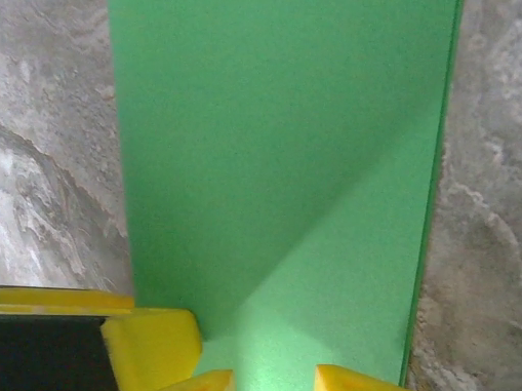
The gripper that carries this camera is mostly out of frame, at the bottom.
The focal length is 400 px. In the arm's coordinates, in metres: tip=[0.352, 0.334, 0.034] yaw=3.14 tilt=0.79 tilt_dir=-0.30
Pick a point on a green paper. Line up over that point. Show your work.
Green paper: at (280, 110)
Going straight down, the gripper lands at: (314, 361)
Error right in the picture ≈ -0.008 m
Error up in the picture ≈ 0.063 m
Picture right, in the arm's axes = (cos(yaw), sin(yaw)) = (cos(3.14), sin(3.14)) = (-1.000, 0.002)
Picture up, in the arm's axes = (-sin(yaw), cos(yaw)) = (-0.002, -1.000)
Move = error right · picture right + error up · picture up = -0.008 · (-1.000, 0.002) + 0.063 · (-0.002, -1.000) = (0.008, -0.063) m
Target = tip + move = (0.352, 0.334) + (0.008, -0.063) = (0.360, 0.271) m
Length of the move = √(0.008² + (-0.063)²) = 0.064 m
Already lined up (within 0.02 m)? 0.064 ≥ 0.02, so no
